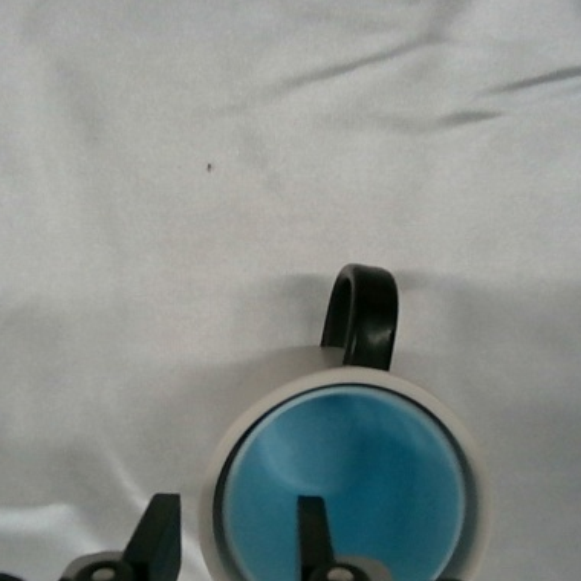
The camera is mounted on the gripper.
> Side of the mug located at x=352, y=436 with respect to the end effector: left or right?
right
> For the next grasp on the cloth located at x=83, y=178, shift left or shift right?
left
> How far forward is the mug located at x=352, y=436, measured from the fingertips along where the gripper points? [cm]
approx. 9.0cm
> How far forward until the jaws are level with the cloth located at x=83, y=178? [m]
approx. 0.101m
